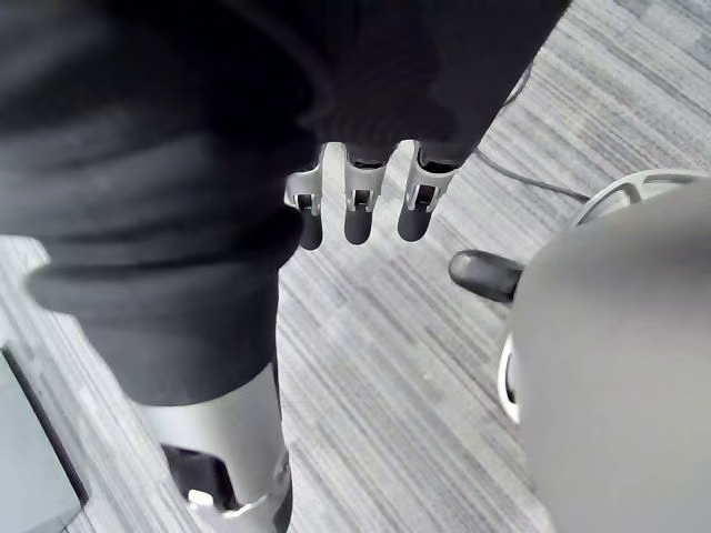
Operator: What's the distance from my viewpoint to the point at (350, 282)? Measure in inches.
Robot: 24.6 inches
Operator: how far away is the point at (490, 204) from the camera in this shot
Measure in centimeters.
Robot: 54.7 centimeters
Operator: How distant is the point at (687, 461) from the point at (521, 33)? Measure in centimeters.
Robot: 15.9 centimeters
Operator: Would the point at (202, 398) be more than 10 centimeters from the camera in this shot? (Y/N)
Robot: N
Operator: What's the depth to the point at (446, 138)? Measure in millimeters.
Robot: 95 millimeters
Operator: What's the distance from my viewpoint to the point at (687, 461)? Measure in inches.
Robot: 4.8 inches
